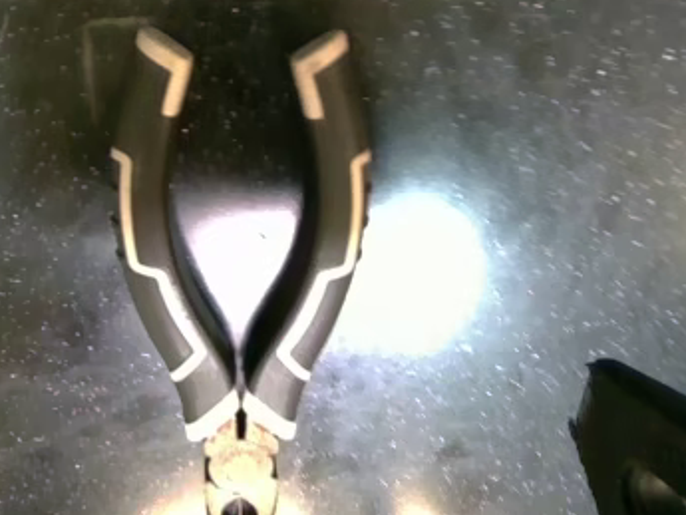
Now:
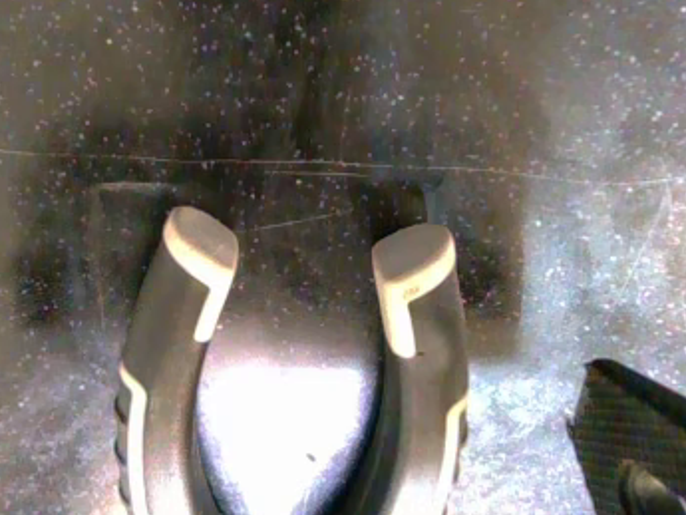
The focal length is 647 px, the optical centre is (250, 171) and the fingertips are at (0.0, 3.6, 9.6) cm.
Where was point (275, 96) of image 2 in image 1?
out of view
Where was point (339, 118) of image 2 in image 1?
out of view
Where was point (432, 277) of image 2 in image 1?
[330, 54]
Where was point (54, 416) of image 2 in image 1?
[64, 213]
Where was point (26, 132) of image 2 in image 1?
out of view
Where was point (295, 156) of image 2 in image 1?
out of view
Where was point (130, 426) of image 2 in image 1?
[121, 192]
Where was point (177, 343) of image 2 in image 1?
[152, 118]
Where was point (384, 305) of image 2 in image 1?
[297, 79]
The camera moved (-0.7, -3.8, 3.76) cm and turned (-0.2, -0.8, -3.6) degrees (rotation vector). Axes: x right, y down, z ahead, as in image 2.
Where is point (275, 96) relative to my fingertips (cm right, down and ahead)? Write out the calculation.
In image 1: out of view, so can't triangulate
Estimated depth ≈ 10.2 cm
Right of the camera = (x − centre x) × depth / focal length = (275 − 250) × 10.2 / 647 = 0.4 cm
Down from the camera = (y − centre y) × depth / focal length = (96 − 171) × 10.2 / 647 = -1.2 cm
Offset = (right, down, depth) − fingertips = (0.4, -1.2, 10.2) − (0.0, 3.6, 9.6) = (0.4, -4.8, 0.6) cm
If I closed now, would that point be between the fingertips? no
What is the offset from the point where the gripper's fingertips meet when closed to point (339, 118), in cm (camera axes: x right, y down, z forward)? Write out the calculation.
In image 1: out of view, so can't triangulate
Estimated depth ≈ 10.3 cm
Right of the camera = (x − centre x) × depth / focal length = (339 − 250) × 10.3 / 647 = 1.4 cm
Down from the camera = (y − centre y) × depth / focal length = (118 − 171) × 10.3 / 647 = -0.8 cm
Offset = (right, down, depth) − fingertips = (1.4, -0.8, 10.3) − (0.0, 3.6, 9.6) = (1.4, -4.4, 0.7) cm
If I closed now, would that point be between the fingertips? no
